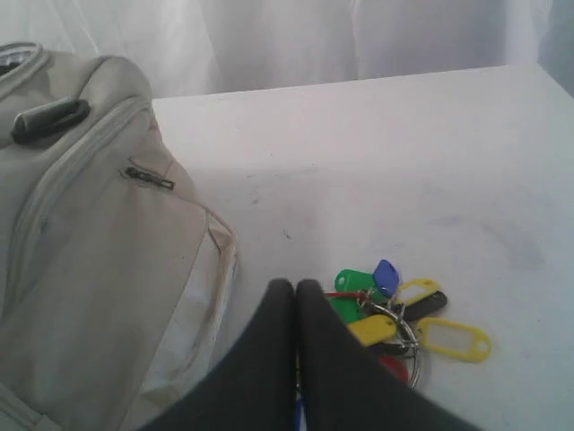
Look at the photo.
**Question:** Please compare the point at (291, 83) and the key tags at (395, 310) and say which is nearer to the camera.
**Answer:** the key tags at (395, 310)

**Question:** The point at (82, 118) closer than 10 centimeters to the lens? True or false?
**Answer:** false

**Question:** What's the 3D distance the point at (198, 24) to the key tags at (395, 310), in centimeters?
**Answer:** around 63.0 centimeters

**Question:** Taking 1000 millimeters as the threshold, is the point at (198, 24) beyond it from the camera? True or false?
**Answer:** false

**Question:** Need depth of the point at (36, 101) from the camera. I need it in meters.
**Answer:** around 0.290 meters

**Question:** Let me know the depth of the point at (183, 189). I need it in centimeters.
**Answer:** around 42.0 centimeters

